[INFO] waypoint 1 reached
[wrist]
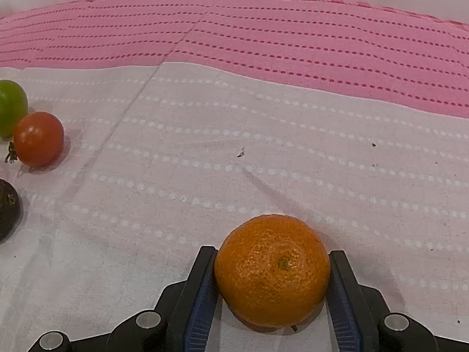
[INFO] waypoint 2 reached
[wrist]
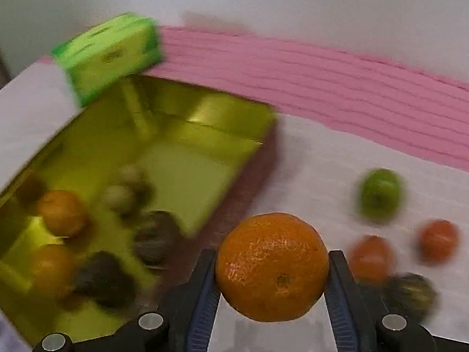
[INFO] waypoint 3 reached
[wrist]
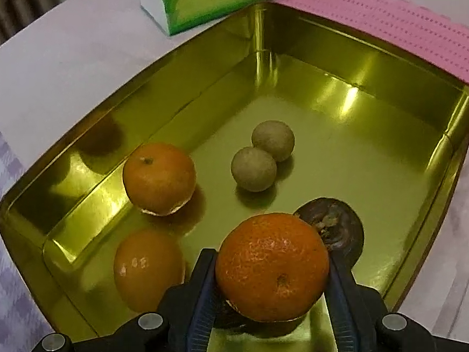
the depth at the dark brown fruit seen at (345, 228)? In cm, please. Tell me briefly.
About 15.0cm from the camera.
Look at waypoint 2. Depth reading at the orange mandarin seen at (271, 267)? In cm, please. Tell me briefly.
Roughly 10.0cm.
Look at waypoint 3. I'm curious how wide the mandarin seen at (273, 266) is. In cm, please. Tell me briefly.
About 3.7cm, judging by the image.
